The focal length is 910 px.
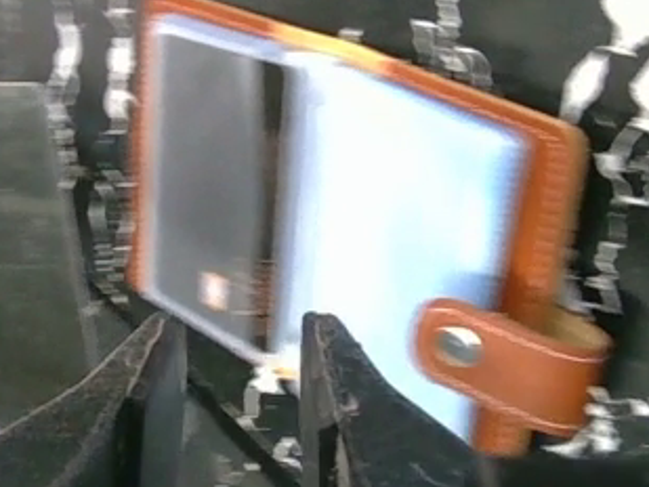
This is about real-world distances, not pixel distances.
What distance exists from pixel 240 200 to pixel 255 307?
1.26 inches

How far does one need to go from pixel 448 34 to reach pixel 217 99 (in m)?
0.07

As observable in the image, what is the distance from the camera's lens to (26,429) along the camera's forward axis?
0.09 meters

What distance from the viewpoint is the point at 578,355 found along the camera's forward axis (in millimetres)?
186

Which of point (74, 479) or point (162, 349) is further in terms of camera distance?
point (162, 349)

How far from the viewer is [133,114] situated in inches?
12.17

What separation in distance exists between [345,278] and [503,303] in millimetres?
50

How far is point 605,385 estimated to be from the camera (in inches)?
8.14

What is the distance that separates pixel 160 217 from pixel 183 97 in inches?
1.70

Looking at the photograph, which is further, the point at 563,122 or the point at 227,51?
the point at 227,51

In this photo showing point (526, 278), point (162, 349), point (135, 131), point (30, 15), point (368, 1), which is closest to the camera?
point (162, 349)

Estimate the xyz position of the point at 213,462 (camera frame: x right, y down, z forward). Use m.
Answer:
(-0.040, 0.079, 0.328)

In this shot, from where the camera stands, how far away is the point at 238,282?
0.27 metres

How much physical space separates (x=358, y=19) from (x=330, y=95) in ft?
0.07

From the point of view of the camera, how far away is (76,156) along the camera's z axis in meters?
0.34

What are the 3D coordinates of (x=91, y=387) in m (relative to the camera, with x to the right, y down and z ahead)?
(-0.028, 0.017, 0.107)

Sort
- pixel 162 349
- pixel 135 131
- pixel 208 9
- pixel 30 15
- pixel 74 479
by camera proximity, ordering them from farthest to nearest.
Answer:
pixel 30 15, pixel 135 131, pixel 208 9, pixel 162 349, pixel 74 479

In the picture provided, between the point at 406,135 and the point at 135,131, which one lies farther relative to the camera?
the point at 135,131

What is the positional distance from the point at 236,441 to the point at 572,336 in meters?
0.16

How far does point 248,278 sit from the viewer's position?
10.44 inches

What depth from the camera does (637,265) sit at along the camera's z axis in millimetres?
195

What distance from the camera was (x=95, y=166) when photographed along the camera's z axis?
0.33 metres

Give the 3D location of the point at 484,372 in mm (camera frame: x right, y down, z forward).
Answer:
(33, 27, 194)
